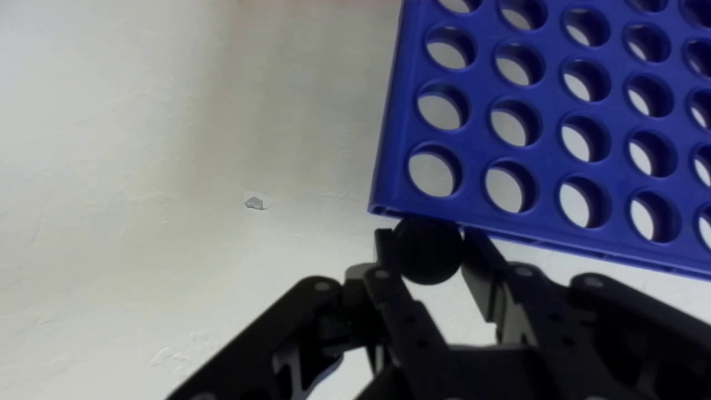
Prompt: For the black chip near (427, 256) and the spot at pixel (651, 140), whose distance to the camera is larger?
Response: the spot at pixel (651, 140)

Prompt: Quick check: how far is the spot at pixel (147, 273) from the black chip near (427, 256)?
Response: 19.5 centimetres

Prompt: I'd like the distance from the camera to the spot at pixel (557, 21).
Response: 20.1 centimetres

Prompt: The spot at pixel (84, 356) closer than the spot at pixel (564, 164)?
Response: nope

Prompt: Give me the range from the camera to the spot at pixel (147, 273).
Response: 26.6 centimetres

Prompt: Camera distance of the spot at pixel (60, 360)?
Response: 24.7 centimetres

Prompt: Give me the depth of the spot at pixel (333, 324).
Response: 11.6 centimetres

